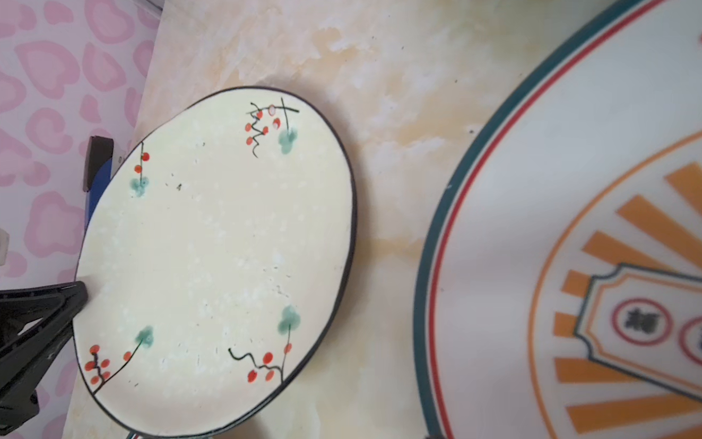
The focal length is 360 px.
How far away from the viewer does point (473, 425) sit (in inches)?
4.50

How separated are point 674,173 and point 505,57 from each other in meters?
0.071

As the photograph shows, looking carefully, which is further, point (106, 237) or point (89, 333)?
point (106, 237)

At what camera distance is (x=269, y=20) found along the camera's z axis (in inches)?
11.46

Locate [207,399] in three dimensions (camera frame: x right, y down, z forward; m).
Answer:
(-0.075, 0.089, 0.169)

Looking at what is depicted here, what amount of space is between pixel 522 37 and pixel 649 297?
9.8cm

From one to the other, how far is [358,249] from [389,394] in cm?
6.2

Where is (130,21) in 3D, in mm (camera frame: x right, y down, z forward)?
(-357, -299, 549)

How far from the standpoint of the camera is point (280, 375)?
6.10 inches

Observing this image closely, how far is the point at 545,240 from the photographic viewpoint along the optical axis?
125mm

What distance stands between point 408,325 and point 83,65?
60.6 centimetres

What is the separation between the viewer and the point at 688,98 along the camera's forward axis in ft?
0.376

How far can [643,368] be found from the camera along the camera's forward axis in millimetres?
104

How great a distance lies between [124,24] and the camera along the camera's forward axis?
541 mm

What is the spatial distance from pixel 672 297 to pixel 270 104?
0.197 metres

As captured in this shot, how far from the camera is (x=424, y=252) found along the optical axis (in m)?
0.134

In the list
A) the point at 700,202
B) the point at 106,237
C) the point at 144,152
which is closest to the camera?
the point at 700,202

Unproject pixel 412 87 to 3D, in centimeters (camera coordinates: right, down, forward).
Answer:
(2.7, -5.8, 18.4)

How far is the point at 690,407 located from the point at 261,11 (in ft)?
1.086

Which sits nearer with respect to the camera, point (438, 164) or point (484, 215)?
point (484, 215)

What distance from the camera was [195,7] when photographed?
424 mm

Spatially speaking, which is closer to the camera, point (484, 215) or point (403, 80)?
point (484, 215)

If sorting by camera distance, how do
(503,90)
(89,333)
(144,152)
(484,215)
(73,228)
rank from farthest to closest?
(73,228), (144,152), (89,333), (503,90), (484,215)
